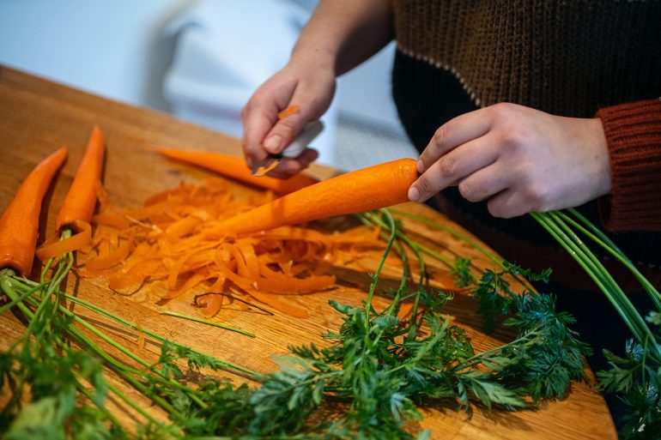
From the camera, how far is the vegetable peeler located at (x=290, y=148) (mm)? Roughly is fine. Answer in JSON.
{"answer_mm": 721}

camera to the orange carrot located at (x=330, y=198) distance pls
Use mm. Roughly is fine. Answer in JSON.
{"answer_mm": 679}

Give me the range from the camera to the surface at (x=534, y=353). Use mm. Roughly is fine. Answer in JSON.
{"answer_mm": 577}

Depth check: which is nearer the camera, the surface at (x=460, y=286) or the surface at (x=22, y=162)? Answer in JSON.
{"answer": "surface at (x=460, y=286)"}

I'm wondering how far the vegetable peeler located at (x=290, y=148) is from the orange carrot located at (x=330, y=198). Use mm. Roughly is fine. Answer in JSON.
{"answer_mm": 70}

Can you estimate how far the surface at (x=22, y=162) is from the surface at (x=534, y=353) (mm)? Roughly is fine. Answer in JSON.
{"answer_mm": 501}

